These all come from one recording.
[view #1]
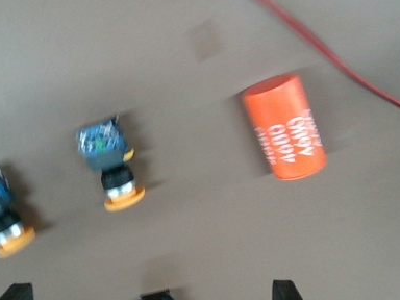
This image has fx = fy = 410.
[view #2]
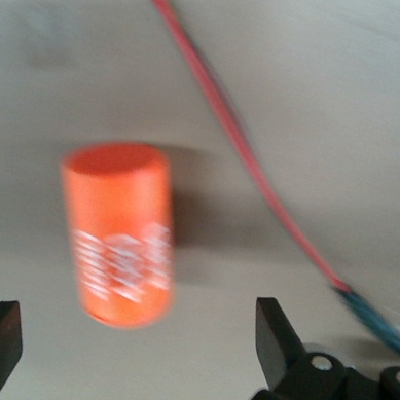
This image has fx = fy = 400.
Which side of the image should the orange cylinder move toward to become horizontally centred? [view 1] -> left
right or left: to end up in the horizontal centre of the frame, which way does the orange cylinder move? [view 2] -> right
